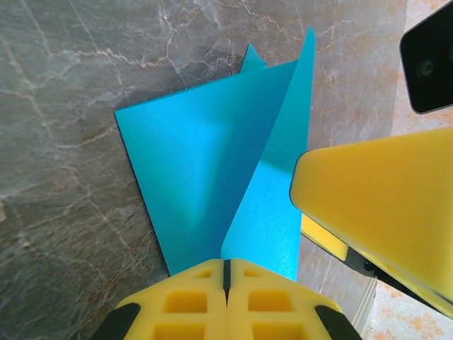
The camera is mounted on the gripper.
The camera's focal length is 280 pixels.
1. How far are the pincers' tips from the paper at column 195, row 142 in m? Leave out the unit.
0.045
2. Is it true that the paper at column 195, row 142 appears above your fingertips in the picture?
yes
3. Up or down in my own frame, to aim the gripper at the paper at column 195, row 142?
up
